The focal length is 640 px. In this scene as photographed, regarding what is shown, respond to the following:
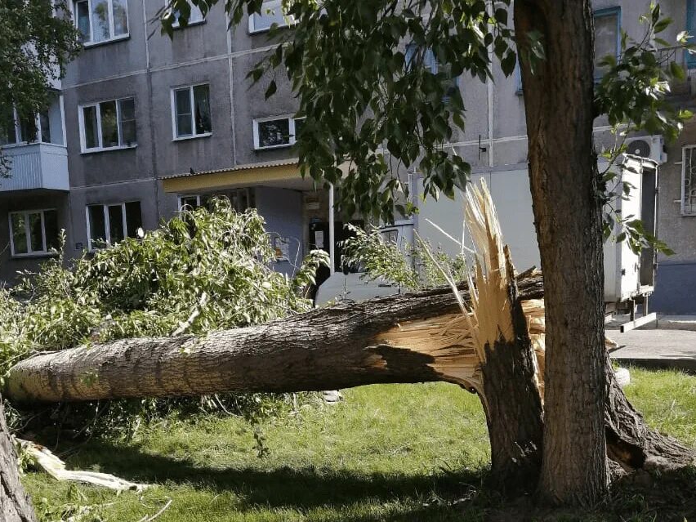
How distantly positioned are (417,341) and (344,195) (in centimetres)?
99

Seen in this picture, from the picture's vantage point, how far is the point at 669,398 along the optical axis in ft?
17.3

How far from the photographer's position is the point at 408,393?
6.34 meters

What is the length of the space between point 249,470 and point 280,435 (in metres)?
0.79

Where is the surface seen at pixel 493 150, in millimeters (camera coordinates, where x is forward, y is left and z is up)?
(14400, -3296, 2506)

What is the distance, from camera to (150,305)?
20.1 ft

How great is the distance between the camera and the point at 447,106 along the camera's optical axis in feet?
9.37

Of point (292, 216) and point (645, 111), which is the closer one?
point (645, 111)

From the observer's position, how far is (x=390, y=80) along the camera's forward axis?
265cm

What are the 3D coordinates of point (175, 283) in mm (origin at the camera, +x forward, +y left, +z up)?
(5864, 1582, -210)

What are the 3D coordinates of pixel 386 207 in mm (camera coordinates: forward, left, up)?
(3608, -221, 301)

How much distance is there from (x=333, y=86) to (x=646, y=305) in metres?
9.28

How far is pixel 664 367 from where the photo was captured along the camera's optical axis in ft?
21.8

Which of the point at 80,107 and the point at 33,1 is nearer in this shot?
the point at 33,1

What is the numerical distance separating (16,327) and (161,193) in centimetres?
1294

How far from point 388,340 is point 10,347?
3.52 m

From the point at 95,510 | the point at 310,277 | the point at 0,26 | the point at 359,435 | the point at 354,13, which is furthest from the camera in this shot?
the point at 0,26

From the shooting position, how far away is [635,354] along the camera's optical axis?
290 inches

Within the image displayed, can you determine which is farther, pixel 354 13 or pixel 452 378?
pixel 452 378

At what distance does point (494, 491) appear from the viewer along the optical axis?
3462 mm

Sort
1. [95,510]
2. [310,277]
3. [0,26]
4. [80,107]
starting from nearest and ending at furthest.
[95,510] < [310,277] < [0,26] < [80,107]

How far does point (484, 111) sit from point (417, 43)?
12.4 m

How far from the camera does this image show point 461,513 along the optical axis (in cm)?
337
